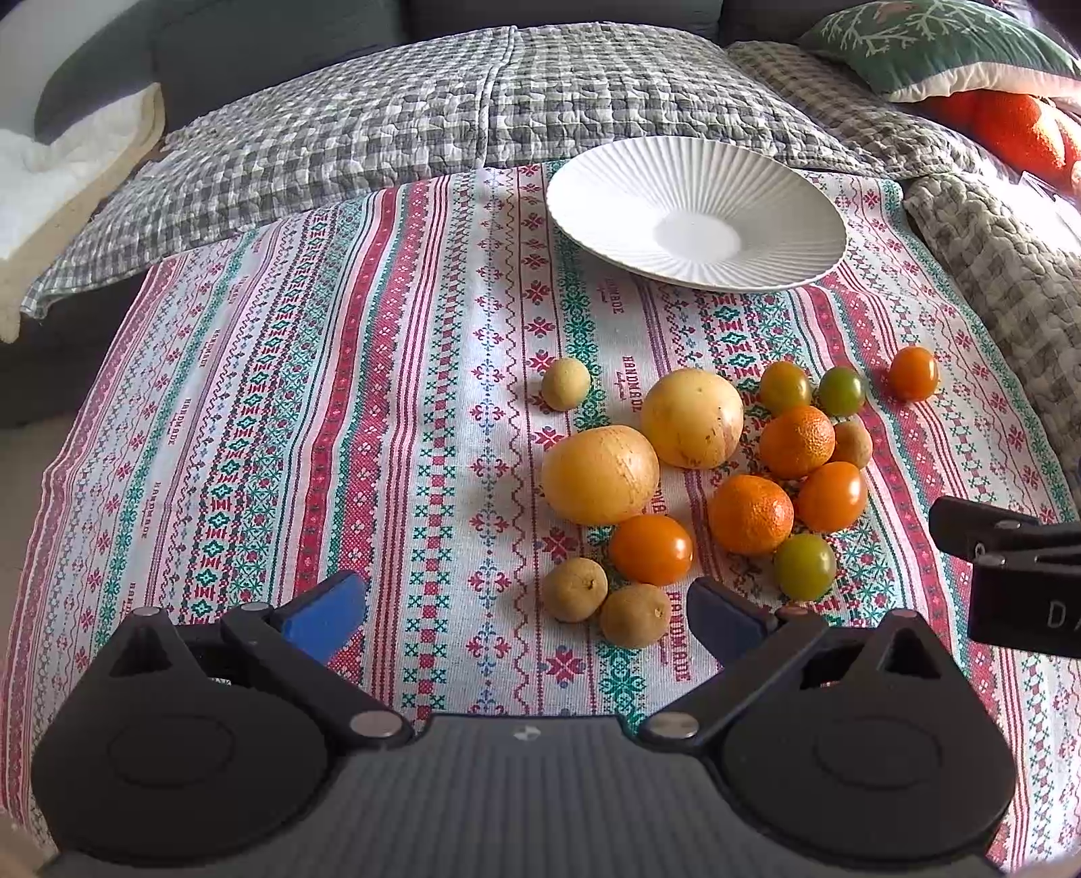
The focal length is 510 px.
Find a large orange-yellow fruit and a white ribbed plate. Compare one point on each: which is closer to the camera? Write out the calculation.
Large orange-yellow fruit: pixel (602, 473), depth ≈ 19.6 cm
White ribbed plate: pixel (688, 211), depth ≈ 34.2 cm
Depths: 19.6 < 34.2
Answer: large orange-yellow fruit
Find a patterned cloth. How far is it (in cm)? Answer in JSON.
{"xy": [313, 394], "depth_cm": 29.3}
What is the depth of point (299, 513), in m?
0.248
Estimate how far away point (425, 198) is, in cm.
38.1
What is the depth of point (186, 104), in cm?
66.5
